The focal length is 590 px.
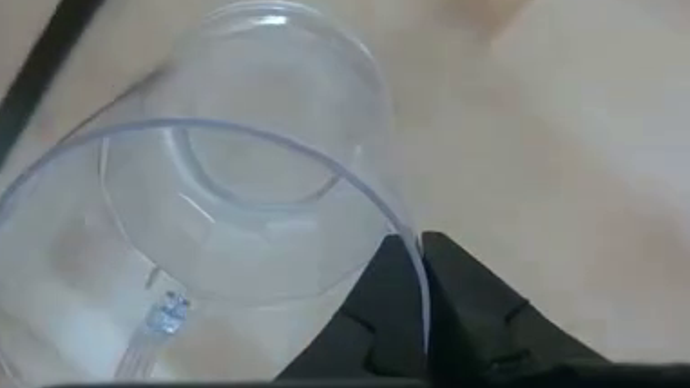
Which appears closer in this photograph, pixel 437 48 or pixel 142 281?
pixel 437 48

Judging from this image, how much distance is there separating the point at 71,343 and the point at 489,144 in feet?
0.589

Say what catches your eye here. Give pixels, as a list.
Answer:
- clear cup [201, 216]

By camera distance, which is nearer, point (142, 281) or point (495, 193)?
point (495, 193)

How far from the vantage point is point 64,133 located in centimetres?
20.9

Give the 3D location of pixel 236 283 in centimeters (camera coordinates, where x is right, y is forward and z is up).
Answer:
(-3.7, 20.3, -3.0)

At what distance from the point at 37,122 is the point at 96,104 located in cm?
2.7

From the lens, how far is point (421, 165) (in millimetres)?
184

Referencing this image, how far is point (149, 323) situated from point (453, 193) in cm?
12.5

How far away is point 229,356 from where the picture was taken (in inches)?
9.03

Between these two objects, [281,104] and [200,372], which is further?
[200,372]

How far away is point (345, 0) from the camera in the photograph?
0.553 ft

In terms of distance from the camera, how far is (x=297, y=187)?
18.2cm

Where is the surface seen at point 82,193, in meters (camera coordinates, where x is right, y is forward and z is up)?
(-0.091, 0.205, 0.001)

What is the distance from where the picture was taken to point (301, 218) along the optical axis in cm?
18.6

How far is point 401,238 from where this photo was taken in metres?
0.104

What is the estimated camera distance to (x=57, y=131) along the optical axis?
21.0cm

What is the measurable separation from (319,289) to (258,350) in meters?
0.046
